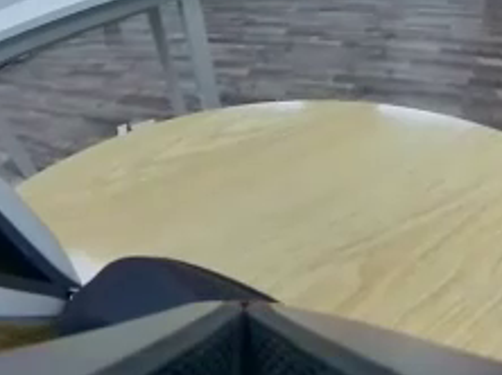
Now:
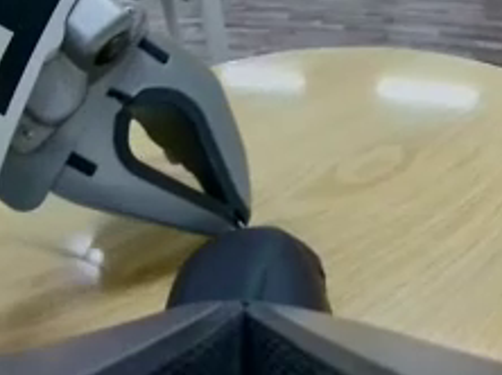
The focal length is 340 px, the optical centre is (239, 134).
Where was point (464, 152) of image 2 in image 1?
[443, 266]
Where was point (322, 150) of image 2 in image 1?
[257, 255]
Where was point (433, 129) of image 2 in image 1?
[406, 228]
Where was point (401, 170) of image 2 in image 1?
[353, 295]
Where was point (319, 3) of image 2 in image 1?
[318, 18]
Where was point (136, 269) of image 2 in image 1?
out of view
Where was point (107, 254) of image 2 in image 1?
out of view
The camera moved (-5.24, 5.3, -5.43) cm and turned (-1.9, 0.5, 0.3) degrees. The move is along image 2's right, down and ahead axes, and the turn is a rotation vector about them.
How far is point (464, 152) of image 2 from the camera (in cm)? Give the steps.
Same point in image 1: (443, 266)
Lens distortion: too large to triangulate
Depth by eye: about 22.0 cm
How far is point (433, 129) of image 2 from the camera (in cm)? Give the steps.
Same point in image 1: (406, 228)
Lens distortion: too large to triangulate
Depth by eye: about 24.4 cm
